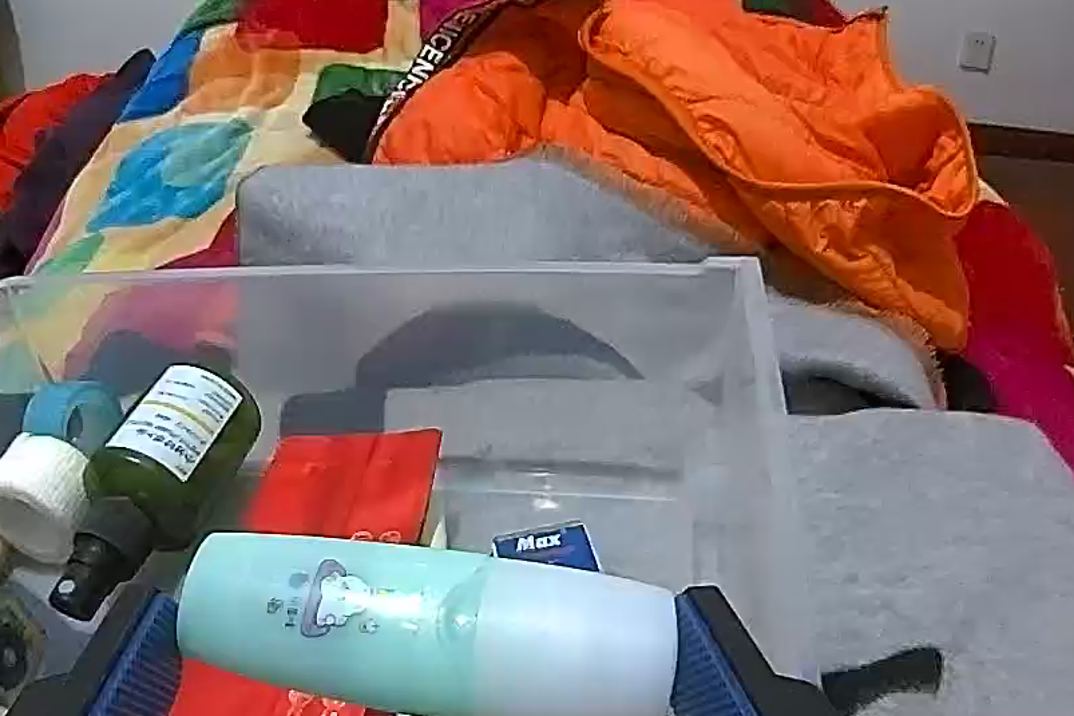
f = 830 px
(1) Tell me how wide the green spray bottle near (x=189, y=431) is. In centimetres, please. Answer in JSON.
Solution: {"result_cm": 3.7}
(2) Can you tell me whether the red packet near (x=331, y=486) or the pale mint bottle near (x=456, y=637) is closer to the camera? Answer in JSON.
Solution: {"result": "pale mint bottle"}
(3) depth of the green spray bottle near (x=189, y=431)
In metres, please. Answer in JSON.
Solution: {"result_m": 0.245}
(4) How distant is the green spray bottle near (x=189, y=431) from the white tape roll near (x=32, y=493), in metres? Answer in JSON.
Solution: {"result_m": 0.054}
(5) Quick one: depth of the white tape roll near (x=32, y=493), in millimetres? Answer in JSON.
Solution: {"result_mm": 236}
